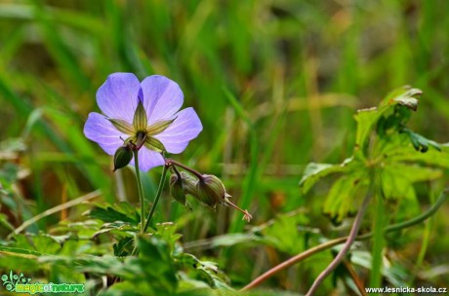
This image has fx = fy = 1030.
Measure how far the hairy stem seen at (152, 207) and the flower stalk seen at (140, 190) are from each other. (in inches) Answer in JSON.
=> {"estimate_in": 0.3}
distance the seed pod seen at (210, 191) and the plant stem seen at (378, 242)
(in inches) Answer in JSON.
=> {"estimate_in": 2.8}
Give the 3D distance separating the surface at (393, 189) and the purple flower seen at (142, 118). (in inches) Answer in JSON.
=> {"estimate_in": 4.8}
